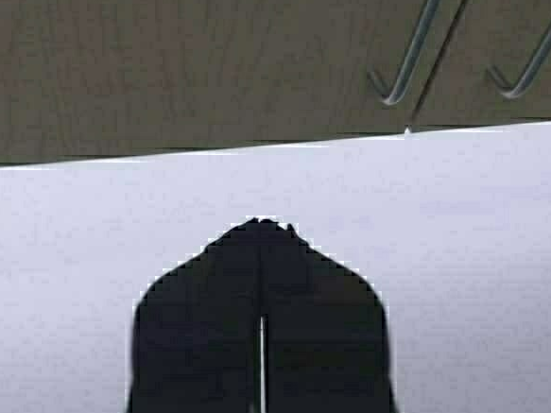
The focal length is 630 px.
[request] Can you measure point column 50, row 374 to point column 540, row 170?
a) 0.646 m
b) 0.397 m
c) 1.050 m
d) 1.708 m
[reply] a
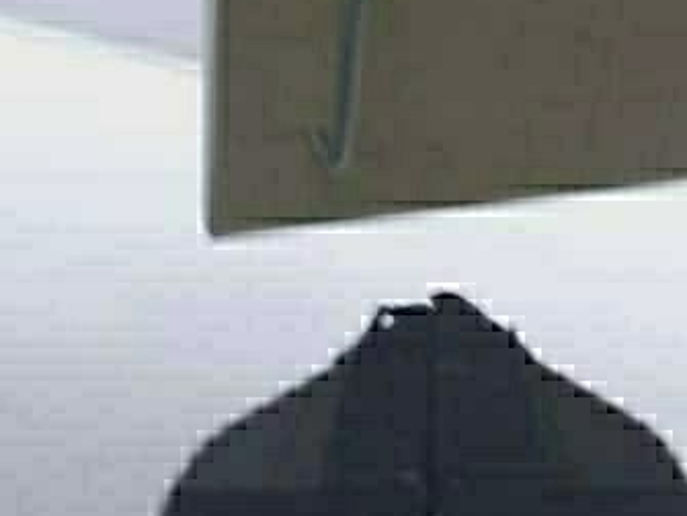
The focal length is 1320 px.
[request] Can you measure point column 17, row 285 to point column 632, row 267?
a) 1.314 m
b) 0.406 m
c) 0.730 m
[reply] b
